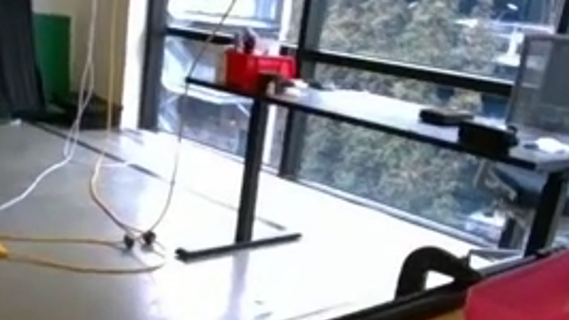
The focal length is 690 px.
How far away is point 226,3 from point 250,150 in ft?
6.022

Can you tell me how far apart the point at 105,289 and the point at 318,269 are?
0.990m

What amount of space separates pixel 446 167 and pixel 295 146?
3.209ft

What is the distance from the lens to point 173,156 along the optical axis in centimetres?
451.4

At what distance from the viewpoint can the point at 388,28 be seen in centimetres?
394.4

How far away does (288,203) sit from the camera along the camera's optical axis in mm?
3955

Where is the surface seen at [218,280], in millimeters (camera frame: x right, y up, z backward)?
(-276, -496, -2791)

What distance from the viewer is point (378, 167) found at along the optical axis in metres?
3.905

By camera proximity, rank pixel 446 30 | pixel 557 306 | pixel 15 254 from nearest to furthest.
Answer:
pixel 557 306, pixel 15 254, pixel 446 30

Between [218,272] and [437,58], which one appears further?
[437,58]

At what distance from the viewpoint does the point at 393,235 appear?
3.697 meters

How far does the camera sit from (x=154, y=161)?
4.428 m

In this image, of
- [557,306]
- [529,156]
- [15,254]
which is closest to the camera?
[557,306]

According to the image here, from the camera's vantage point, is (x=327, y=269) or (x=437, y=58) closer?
(x=327, y=269)

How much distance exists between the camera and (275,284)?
2.850 m

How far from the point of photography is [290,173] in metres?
4.297

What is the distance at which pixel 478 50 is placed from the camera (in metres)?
3.639

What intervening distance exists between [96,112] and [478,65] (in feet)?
9.041

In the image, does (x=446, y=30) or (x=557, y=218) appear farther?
(x=446, y=30)

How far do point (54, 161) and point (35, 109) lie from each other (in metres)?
0.845

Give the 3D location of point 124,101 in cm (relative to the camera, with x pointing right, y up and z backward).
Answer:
(-117.3, 41.9, -502.8)

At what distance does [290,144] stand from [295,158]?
0.097 m

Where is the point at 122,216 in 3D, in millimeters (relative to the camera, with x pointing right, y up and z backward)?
(-813, -283, -3384)
